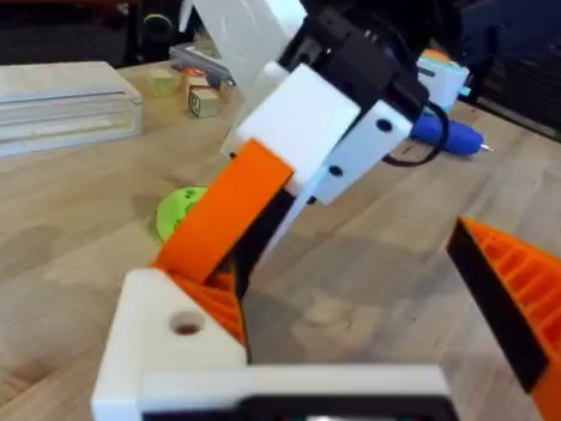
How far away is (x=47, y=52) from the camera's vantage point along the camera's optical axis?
276.6 centimetres

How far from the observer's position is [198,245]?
143 mm

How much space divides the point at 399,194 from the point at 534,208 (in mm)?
205

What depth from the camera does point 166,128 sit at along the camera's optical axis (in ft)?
1.850

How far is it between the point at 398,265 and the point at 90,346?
0.301 meters

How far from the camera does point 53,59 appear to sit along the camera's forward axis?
8.867 feet

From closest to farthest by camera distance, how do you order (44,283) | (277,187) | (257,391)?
(257,391), (277,187), (44,283)

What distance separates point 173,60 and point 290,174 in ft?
2.141

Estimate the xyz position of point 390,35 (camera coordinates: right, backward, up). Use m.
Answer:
(0.062, -0.254, 0.099)

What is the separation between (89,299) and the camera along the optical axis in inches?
12.91

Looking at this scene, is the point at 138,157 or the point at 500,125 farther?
the point at 500,125

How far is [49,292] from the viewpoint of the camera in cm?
32.4

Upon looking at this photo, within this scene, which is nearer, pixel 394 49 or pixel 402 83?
pixel 402 83

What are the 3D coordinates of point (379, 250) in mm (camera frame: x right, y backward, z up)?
(103, -469, -42)

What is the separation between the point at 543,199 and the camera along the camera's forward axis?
0.658 m

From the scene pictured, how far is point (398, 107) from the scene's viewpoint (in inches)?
7.53

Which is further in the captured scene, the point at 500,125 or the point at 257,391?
the point at 500,125

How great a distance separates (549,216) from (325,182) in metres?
0.520

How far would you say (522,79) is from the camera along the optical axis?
1.718m

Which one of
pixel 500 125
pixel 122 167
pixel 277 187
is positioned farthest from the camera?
pixel 500 125

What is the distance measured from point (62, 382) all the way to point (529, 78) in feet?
6.169

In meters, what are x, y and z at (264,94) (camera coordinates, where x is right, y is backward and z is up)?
(-0.008, -0.199, 0.053)

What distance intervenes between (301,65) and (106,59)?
3107 mm
